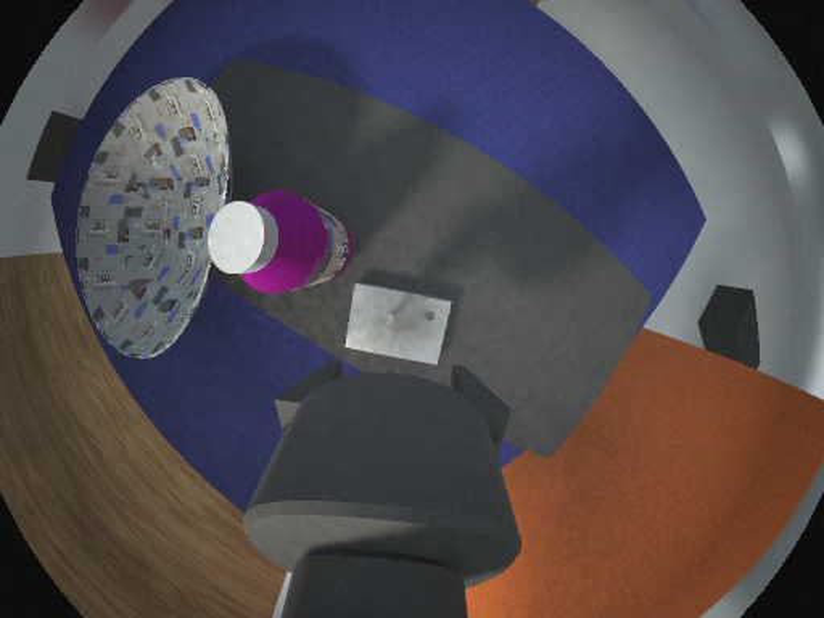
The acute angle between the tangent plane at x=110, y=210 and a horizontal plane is 53 deg.
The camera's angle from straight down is 9 deg.
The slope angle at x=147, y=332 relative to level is 56 deg.
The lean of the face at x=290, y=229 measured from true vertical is 32 deg.
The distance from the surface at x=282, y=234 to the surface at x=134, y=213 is 24 centimetres.
